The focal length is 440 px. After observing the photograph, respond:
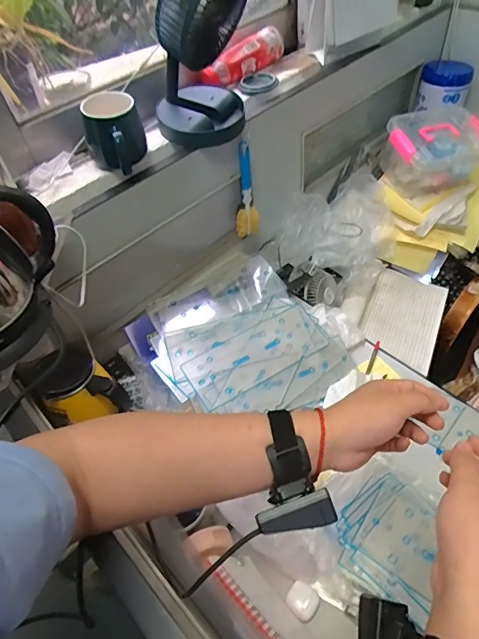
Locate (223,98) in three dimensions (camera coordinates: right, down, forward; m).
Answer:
(-0.032, -0.429, 0.854)

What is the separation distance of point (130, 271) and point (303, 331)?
0.358 m

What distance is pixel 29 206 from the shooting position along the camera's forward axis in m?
0.466

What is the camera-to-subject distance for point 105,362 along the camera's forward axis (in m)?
0.878

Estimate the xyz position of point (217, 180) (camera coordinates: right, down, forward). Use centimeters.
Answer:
(-4.2, -27.2, 86.1)

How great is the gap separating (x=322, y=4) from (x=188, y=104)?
39.1 centimetres

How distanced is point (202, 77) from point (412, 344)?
2.478 feet

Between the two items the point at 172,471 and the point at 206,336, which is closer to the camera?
the point at 172,471

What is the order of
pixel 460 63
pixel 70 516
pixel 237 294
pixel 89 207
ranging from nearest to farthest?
pixel 70 516 < pixel 89 207 < pixel 237 294 < pixel 460 63

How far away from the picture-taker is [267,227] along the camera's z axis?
1.073 metres

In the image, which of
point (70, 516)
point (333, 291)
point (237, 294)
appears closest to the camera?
point (70, 516)

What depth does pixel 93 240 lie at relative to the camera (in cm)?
71.2

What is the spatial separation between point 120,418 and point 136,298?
1.739 ft

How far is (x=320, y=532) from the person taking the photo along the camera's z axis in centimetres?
65.1

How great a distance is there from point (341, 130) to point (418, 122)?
0.205 m

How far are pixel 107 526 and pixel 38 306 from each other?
0.271 meters

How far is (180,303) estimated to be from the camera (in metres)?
0.887

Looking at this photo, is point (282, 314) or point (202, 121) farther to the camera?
point (282, 314)

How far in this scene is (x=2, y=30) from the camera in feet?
3.407

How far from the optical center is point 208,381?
798mm

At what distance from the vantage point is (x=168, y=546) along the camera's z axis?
549 millimetres

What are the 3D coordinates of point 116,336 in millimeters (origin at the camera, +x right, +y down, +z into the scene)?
(-245, 35, 875)

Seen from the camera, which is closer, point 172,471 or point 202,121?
point 172,471
